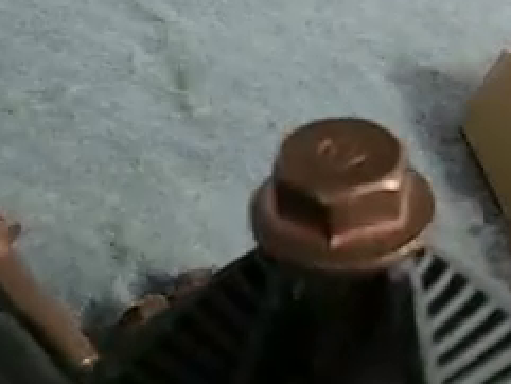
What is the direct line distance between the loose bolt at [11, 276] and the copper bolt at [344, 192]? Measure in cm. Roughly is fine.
15
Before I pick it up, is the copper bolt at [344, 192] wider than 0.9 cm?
yes
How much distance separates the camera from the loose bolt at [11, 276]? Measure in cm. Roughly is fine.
24
